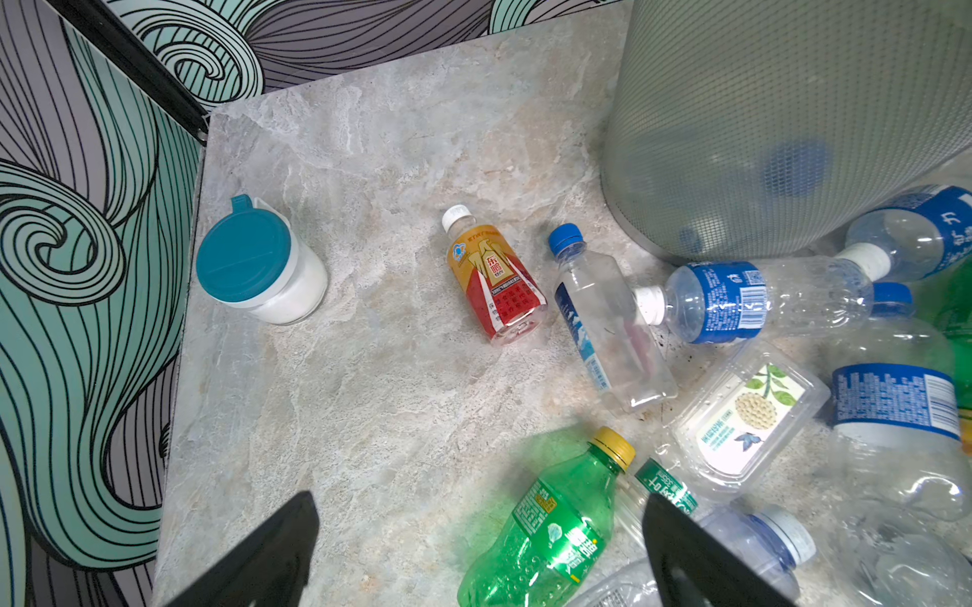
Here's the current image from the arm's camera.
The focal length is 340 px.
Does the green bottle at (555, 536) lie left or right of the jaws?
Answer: right
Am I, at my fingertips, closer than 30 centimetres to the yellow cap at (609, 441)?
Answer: yes
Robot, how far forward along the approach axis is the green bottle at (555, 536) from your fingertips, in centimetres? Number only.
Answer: 7.6
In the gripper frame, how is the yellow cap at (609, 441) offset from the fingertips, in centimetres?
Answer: 9.9 to the right, 10.5 down, 12.3 forward
